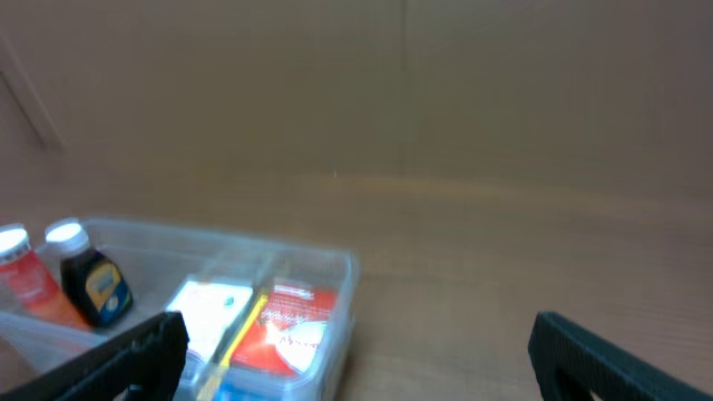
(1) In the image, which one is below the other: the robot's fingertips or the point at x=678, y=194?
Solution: the robot's fingertips
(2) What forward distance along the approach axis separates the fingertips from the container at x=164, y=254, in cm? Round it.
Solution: 25
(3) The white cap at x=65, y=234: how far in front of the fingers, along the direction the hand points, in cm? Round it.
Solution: 23
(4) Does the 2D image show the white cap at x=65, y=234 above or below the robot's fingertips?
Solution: above
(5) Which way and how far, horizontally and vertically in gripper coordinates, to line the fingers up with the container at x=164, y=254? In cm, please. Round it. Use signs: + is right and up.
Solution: (-21, -14)
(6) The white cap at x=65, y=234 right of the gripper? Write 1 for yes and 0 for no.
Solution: 0
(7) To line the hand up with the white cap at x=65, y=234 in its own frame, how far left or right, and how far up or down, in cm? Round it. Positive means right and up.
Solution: (-28, -10)
